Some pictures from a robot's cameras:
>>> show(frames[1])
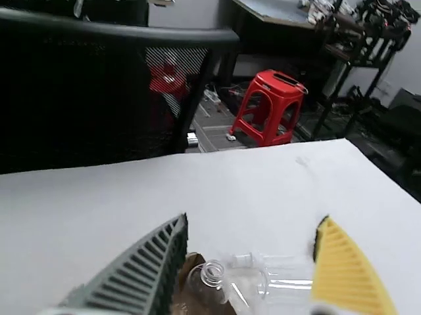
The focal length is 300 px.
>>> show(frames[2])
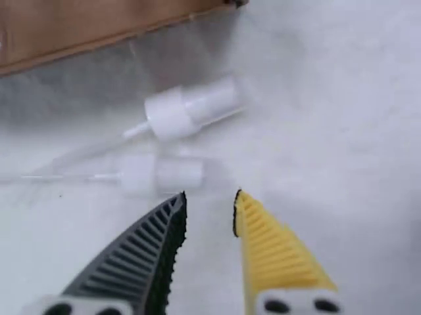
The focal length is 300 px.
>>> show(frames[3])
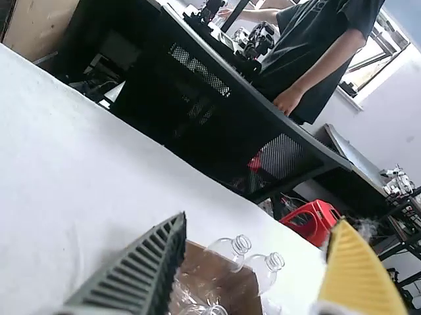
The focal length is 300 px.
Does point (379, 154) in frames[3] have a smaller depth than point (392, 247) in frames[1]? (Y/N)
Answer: N.
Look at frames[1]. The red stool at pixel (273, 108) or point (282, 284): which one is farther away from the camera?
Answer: The red stool at pixel (273, 108).
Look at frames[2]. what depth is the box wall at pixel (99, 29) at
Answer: ~13.1 centimetres.
